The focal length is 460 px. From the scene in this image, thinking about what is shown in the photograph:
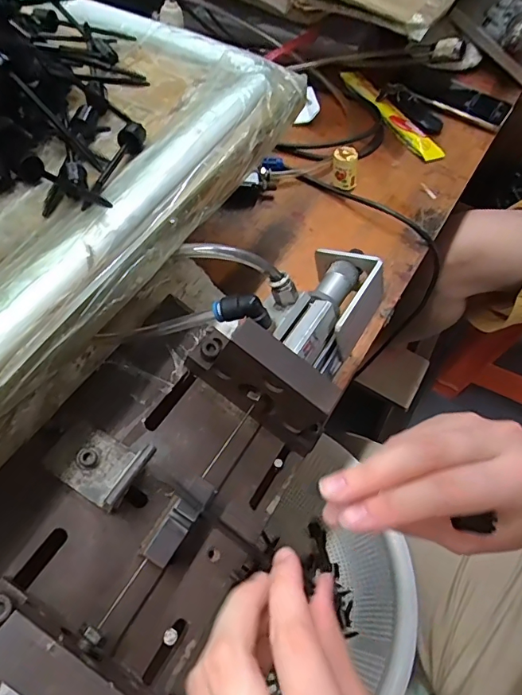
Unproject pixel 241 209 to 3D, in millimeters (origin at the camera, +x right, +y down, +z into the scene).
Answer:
(-20, -145, 487)

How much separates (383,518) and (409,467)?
0.083ft

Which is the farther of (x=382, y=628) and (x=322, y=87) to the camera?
(x=322, y=87)

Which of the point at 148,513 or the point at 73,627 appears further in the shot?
the point at 148,513

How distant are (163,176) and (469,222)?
1.685ft

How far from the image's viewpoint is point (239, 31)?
644 millimetres

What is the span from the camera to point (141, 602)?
26.0 centimetres

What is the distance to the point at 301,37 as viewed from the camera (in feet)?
2.09

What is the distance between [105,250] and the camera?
24.1 centimetres

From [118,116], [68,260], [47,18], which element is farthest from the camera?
[47,18]

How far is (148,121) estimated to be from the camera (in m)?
0.32

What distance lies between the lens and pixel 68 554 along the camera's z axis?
0.26 meters

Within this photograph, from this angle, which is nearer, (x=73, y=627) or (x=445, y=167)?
(x=73, y=627)

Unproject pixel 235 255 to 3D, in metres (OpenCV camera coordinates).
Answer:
(-0.015, -0.057, 0.287)

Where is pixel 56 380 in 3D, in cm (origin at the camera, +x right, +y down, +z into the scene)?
(-13.4, 2.2, 30.4)

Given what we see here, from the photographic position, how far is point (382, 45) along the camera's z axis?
563mm

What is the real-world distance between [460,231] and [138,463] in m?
0.56

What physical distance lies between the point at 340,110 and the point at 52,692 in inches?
25.33

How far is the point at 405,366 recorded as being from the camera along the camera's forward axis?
1092 mm

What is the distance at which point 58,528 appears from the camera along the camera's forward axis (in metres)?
0.26

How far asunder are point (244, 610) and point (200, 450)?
0.13 meters

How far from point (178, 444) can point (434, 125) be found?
0.55 m

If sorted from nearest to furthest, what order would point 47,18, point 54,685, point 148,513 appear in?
point 54,685, point 148,513, point 47,18
